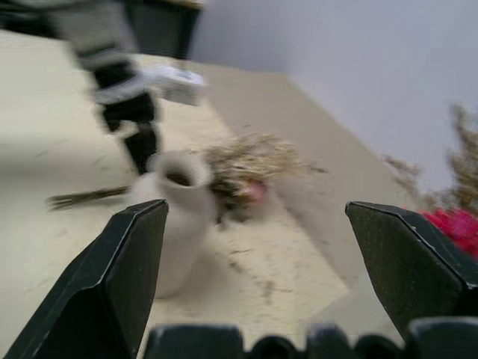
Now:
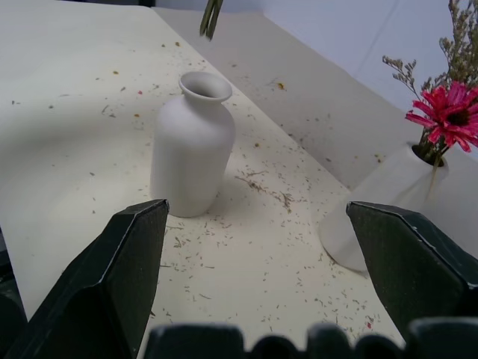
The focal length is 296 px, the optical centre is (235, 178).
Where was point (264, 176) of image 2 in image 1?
[248, 256]
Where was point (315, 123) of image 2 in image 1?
[318, 197]
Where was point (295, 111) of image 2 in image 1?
[299, 182]
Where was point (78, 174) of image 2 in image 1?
[45, 233]
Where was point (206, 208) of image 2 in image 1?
[172, 291]
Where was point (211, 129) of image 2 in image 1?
[179, 217]
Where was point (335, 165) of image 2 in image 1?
[332, 250]
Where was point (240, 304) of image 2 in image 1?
out of view
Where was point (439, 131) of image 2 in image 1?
hidden
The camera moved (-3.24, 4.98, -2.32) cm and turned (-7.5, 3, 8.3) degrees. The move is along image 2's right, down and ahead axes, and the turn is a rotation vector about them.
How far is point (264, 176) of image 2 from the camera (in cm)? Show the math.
Same point in image 1: (248, 256)
Lens distortion: small
With the camera's turn undone = (248, 256) rotated by (7.5, -3, -8.3) degrees = (240, 214)
Disparity in y = 214 - 176 = 38 px
Pixels from centre = 214 - 178 = 36 px
Depth = (focal length · move down - pixels from centre · move ahead) / disparity = (296 · 4.98 - 36 · (-2.32)) / 38 = (1474.08 - (-83.52)) / 38 = 1557.6 / 38 = 41.0 cm
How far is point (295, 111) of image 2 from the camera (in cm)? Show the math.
Same point in image 1: (299, 182)
Lens distortion: small
With the camera's turn undone = (299, 182) rotated by (7.5, -3, -8.3) degrees = (281, 135)
Disparity in y = 135 - 111 = 24 px
Pixels from centre = 135 - 178 = -43 px
Depth = (focal length · move down - pixels from centre · move ahead) / disparity = (296 · 4.98 - (-43) · (-2.32)) / 24 = (1474.08 - 99.76) / 24 = 1374.32 / 24 = 57.3 cm
